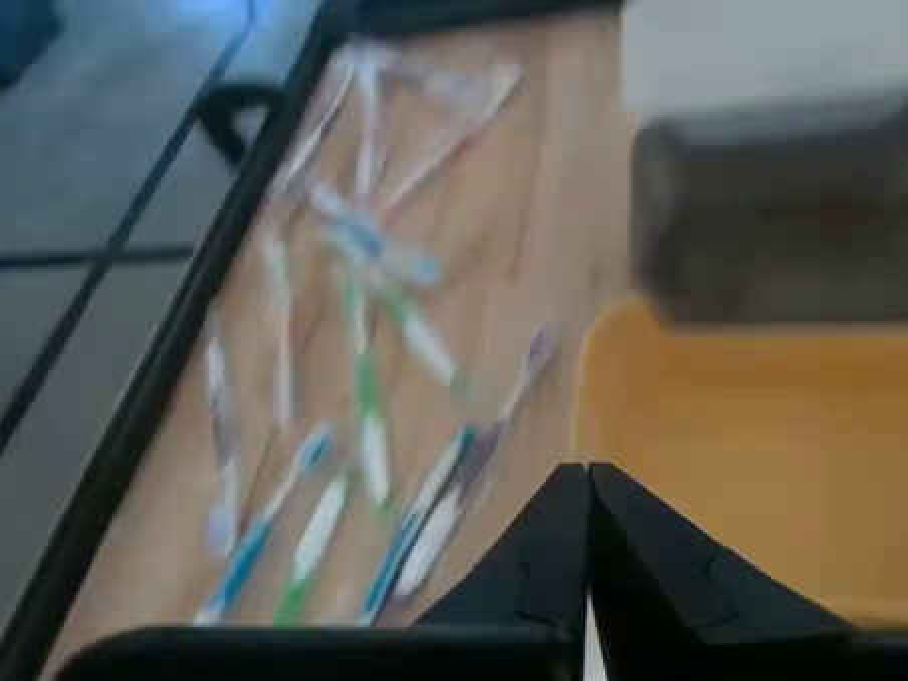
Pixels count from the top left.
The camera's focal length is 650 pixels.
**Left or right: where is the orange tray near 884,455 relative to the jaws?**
right

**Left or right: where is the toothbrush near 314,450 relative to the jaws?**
left

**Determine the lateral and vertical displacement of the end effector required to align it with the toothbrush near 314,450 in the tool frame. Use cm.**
left by 15.3, then down by 13.8

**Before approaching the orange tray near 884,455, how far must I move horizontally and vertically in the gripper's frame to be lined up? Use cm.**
right by 17.2, then down by 10.2

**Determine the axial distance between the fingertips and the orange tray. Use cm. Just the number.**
20.5

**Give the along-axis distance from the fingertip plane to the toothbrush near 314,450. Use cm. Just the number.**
27.9

